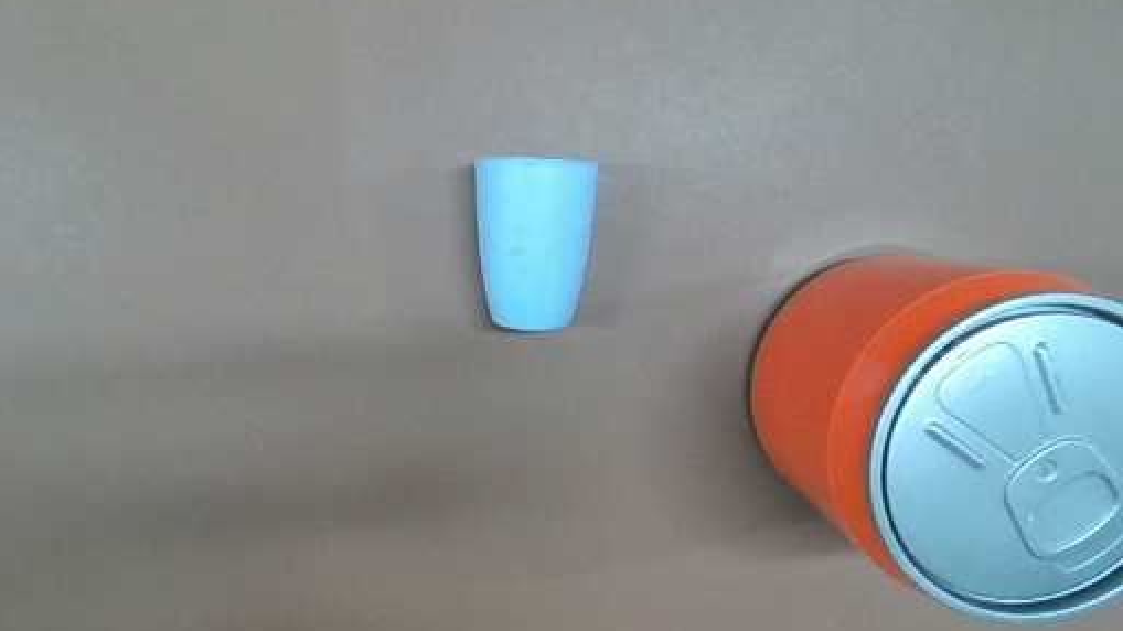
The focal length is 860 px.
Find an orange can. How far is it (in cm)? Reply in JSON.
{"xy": [1000, 429], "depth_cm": 40.2}
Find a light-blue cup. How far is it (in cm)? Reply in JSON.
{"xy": [535, 199], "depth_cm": 51.3}
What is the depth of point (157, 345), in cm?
60.4
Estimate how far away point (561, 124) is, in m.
0.57
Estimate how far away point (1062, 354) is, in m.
0.39
